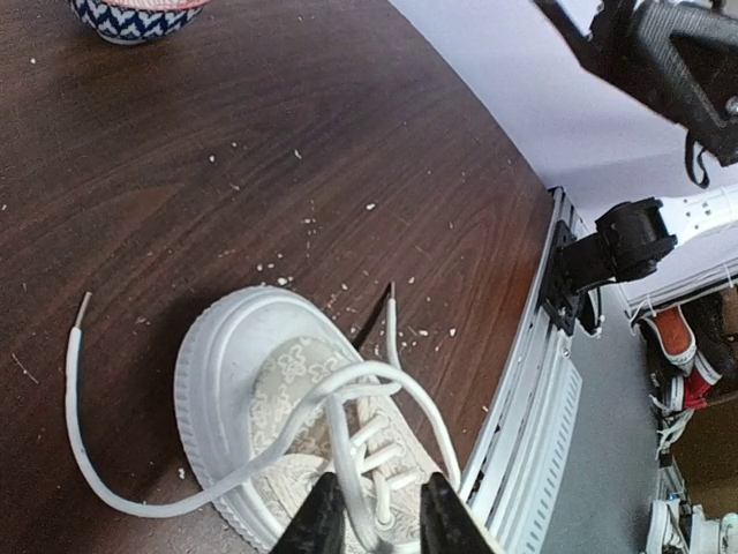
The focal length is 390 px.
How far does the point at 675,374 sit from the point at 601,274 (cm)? Best guess: 36.7 cm.
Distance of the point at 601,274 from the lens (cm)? 42.5 cm or so.
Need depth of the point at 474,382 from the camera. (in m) Maybe 0.301 m.
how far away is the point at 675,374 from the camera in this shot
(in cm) Roughly 57.4 cm.
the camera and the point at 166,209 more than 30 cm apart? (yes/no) No
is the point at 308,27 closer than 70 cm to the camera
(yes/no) Yes
